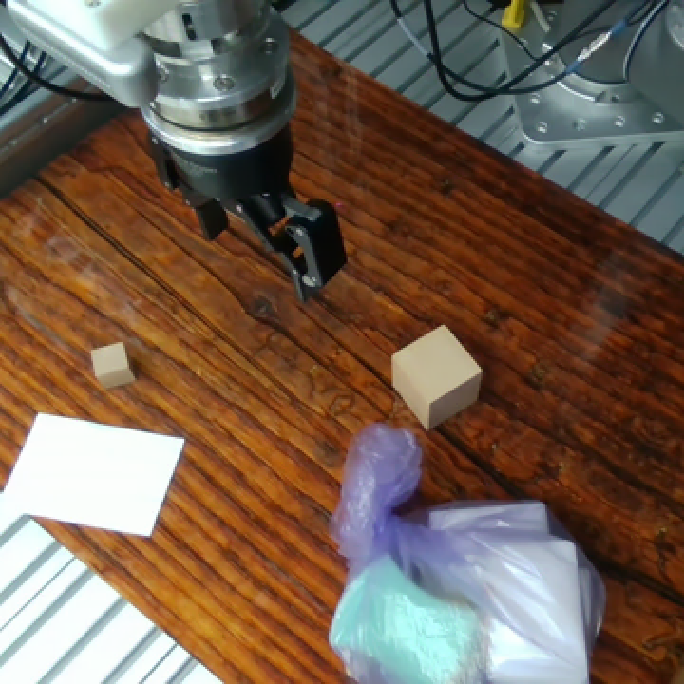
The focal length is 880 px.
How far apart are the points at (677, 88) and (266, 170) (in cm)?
52.3
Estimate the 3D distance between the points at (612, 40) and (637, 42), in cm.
3.0
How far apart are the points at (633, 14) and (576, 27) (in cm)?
7.1
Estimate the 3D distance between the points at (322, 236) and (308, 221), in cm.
2.3
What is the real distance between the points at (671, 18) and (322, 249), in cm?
49.3
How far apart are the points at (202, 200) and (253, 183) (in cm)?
8.3
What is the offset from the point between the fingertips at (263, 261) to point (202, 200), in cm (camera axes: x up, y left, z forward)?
3.6, 3.1, -5.5
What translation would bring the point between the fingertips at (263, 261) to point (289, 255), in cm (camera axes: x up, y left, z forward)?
-0.3, -3.0, -6.8
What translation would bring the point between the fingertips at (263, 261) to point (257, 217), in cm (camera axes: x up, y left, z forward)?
2.0, -1.2, -8.4
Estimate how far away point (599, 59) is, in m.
0.960
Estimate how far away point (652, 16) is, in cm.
89.2
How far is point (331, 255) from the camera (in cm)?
58.5
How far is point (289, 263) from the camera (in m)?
0.589
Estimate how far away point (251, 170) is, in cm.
51.8
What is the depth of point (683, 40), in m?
0.840
